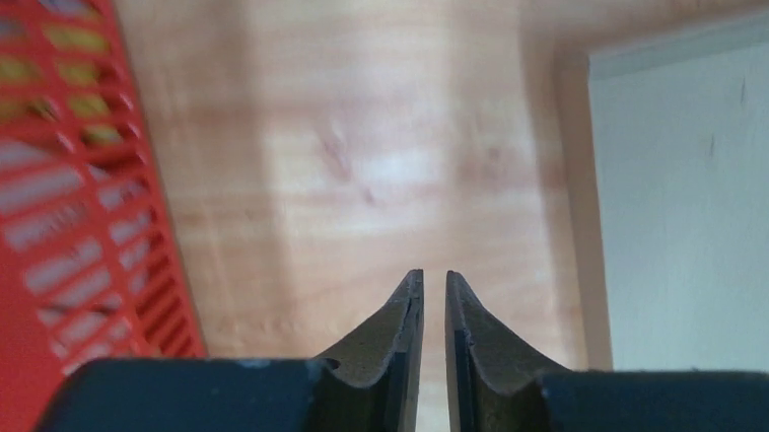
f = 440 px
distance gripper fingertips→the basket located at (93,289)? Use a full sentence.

Measured from the fingertips, the basket located at (93,289) is 0.163 metres away.

